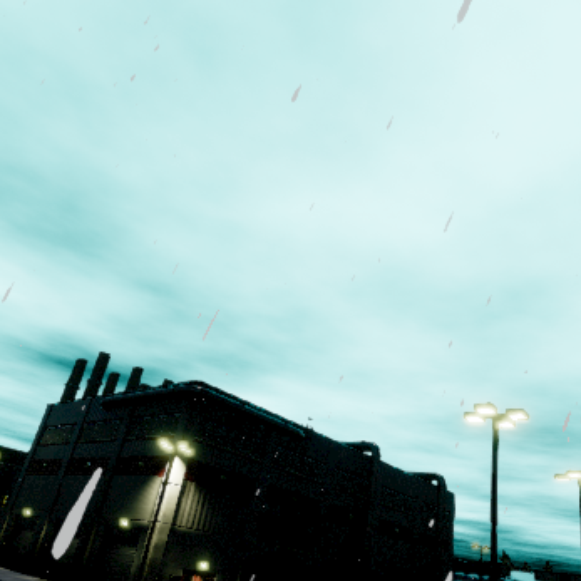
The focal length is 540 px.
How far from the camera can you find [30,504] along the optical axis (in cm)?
4954

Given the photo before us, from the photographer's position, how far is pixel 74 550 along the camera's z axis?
138 feet

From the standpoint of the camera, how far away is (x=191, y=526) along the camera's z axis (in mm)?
37435

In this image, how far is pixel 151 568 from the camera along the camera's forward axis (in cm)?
3450

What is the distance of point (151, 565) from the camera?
34.5m

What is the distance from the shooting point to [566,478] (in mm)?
26508

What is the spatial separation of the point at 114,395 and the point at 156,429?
6502 mm

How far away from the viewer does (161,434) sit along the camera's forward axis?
4087 centimetres

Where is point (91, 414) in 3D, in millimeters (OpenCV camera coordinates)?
(-17704, 12015, 49869)

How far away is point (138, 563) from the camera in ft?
116

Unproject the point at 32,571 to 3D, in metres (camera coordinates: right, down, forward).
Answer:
(-20.43, 23.30, 43.91)

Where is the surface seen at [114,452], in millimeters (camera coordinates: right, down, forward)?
(-13732, 13642, 43540)

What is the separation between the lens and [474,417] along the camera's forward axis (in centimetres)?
2059

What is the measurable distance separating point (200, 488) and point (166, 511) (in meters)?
3.13
